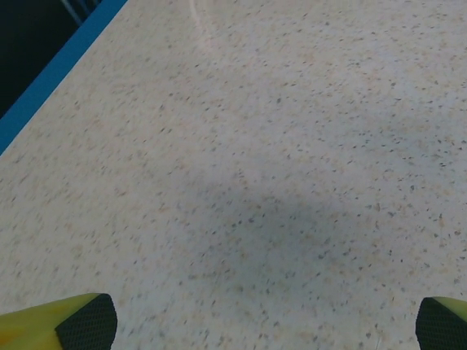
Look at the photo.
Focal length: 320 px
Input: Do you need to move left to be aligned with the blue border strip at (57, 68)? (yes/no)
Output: yes
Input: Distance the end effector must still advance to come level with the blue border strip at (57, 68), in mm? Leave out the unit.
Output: 285
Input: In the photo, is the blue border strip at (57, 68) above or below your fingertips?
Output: above
